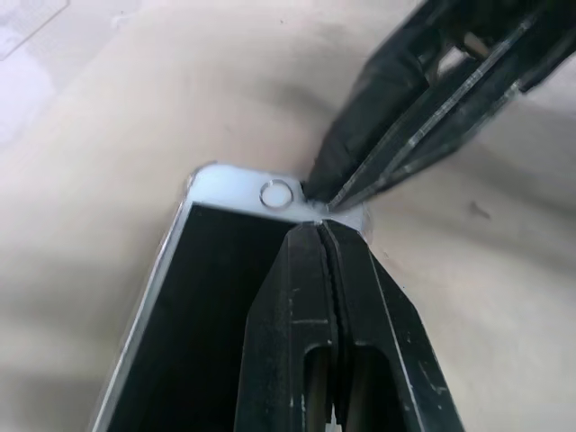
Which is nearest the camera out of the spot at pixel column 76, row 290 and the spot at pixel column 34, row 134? The spot at pixel column 76, row 290 sits closer.
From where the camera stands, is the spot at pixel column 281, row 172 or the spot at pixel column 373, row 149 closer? The nearer one is the spot at pixel column 373, row 149.
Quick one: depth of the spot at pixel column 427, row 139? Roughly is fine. The camera is 9 cm from the spot at pixel column 427, row 139.
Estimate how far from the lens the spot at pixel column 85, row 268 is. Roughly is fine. 11 cm.
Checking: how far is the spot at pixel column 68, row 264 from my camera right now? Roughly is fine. I'd estimate 11 cm.
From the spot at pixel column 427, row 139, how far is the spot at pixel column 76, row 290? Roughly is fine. Around 11 cm, point to point.
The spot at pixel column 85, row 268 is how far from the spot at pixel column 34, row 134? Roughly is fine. Close to 7 cm.
